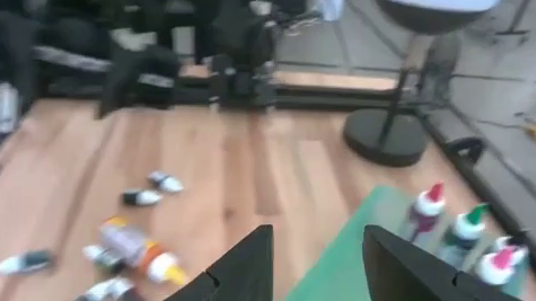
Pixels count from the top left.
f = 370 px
What is the orange-labelled bottle at [146, 257]'s position relative to the fingertips, in the tool frame, in inches? A rough figure will do. Write numbers in words.
Answer: Left by six inches; down by six inches; forward by nine inches
